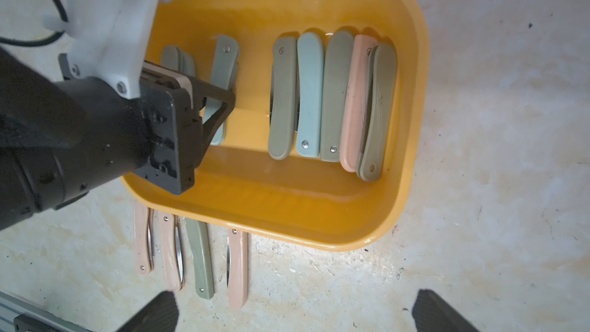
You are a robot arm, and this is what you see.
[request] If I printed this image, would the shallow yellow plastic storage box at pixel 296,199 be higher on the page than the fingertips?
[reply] Yes.
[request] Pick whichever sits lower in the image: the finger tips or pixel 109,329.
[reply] Pixel 109,329 is lower in the image.
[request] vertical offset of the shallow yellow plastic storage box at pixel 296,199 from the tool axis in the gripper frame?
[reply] Move the gripper 5.0 centimetres down.
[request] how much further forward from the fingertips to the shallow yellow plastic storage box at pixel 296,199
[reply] Looks like 12.1 centimetres.
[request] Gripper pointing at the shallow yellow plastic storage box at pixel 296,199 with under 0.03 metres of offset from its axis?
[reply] No
